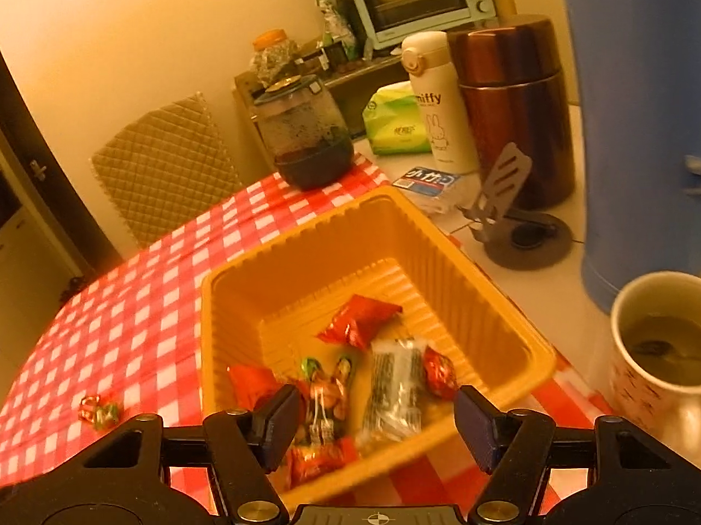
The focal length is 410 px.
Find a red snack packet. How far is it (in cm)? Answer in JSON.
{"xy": [358, 321], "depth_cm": 32.9}
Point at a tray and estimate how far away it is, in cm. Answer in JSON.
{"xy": [267, 303], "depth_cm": 41.1}
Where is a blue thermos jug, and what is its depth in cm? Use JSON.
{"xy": [683, 106], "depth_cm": 14.9}
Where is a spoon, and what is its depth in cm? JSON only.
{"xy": [653, 347], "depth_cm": 21.7}
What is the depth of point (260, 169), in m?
1.428
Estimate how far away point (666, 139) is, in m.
0.171
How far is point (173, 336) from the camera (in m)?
0.452
